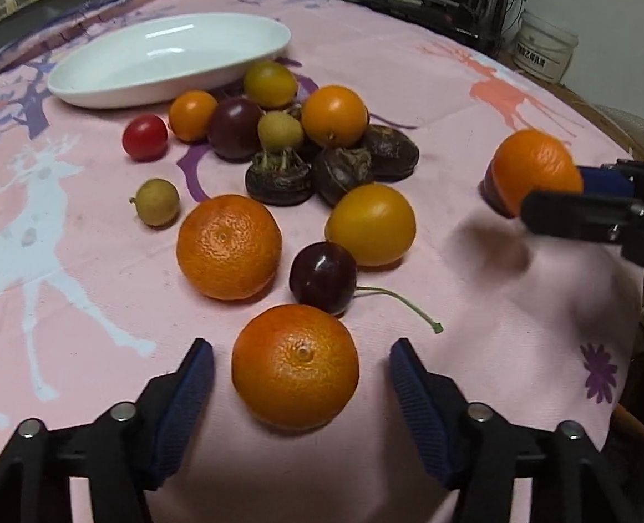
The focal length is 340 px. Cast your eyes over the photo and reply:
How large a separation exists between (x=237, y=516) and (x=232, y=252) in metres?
0.10

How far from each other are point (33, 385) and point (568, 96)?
1594 millimetres

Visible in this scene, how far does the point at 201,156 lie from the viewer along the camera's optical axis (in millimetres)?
201

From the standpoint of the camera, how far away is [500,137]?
25.6cm

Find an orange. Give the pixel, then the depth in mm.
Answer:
(295, 367), 97 mm

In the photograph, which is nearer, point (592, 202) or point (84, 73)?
point (592, 202)

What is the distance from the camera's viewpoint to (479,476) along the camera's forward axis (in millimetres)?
54

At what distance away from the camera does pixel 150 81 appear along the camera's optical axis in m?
0.19

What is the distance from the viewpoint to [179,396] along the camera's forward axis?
3.25 inches

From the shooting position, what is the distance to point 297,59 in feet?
1.02

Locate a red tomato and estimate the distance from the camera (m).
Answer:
[145,137], 0.183 m

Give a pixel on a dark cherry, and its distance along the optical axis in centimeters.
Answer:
(323,277), 12.8 centimeters

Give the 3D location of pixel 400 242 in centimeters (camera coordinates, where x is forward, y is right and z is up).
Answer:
(14.4, 3.4, 0.8)

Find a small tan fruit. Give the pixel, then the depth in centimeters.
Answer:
[157,202], 15.0 centimeters

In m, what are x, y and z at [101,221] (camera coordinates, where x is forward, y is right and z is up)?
(0.161, -0.122, 0.023)

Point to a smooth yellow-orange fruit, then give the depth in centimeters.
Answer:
[370, 224], 14.0 centimeters

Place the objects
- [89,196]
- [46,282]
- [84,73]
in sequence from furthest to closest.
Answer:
[84,73] → [89,196] → [46,282]

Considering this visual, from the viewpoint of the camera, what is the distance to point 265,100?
0.764ft

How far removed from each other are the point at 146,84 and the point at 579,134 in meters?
0.45

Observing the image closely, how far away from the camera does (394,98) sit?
0.27m

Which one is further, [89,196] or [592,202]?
[89,196]

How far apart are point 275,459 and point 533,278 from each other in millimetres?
148
